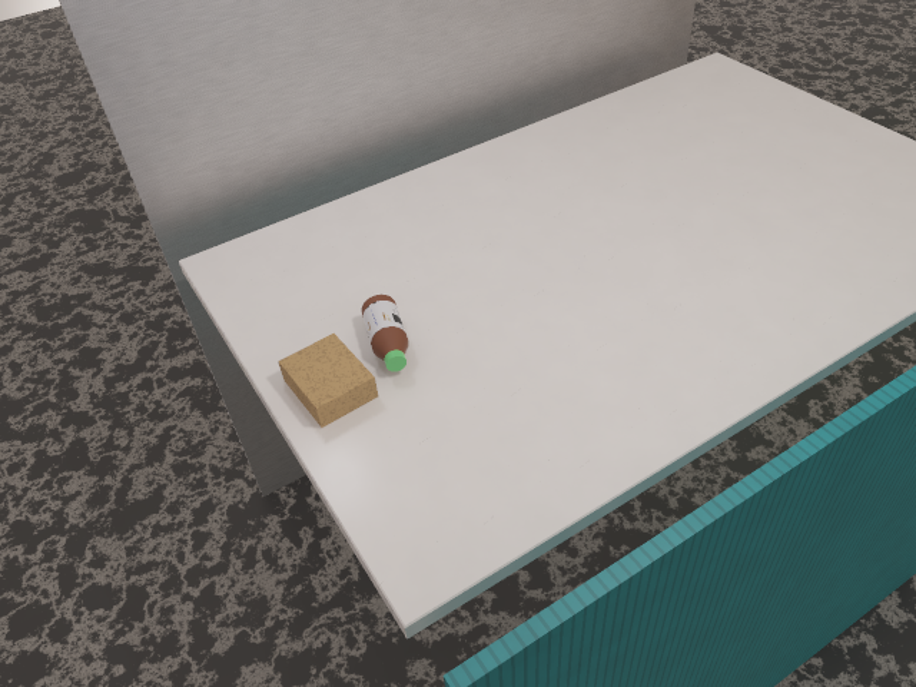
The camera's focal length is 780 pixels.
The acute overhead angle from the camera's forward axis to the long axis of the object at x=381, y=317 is 12°.
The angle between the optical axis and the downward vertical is 46°.
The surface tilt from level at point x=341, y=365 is 0°.
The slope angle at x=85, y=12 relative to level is 90°.
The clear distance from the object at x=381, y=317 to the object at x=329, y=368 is 3 cm.
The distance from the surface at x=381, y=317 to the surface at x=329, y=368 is 11 cm.
